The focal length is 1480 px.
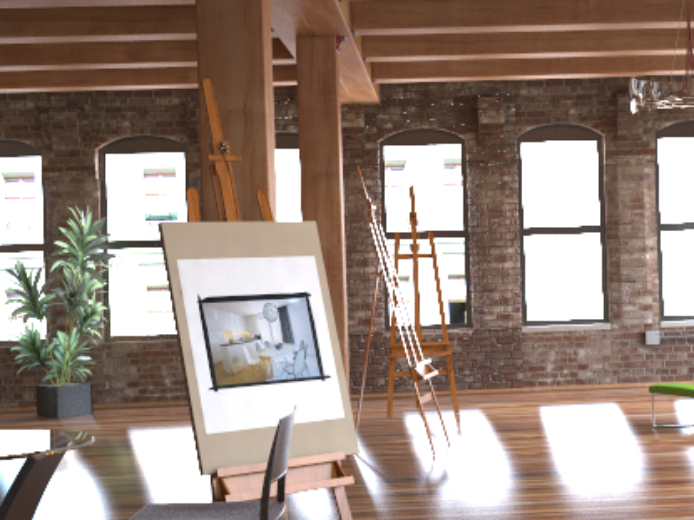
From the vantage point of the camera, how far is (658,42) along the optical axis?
1225 cm

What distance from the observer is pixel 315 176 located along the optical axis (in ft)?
36.0

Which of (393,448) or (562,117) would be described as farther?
(562,117)

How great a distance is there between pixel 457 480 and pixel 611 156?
7.03 meters

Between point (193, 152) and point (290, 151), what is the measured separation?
101 cm

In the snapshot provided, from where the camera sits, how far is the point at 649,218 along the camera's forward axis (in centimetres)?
1562

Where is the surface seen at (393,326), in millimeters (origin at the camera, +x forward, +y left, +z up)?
(13799, -440, -620)

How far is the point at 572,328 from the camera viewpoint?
15.6 meters

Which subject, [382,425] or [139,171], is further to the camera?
[139,171]

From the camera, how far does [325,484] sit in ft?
18.6

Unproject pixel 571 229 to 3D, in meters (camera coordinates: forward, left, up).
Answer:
(15.79, -2.41, 0.32)

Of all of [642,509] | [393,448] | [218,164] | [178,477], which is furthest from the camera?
[393,448]

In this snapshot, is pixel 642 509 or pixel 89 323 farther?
pixel 89 323

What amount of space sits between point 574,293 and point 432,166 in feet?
6.73

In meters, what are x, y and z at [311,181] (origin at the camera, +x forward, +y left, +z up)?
(10.97, 0.25, 0.58)

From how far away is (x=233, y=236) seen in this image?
19.1 ft

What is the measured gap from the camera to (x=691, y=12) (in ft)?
35.4

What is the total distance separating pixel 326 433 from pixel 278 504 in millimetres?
1544

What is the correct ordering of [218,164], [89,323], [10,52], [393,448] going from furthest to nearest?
[89,323] → [10,52] → [393,448] → [218,164]

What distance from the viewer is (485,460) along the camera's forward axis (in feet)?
33.7

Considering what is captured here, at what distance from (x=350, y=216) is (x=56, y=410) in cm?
353

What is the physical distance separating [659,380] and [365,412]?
11.3 ft

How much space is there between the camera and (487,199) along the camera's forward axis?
51.5 ft
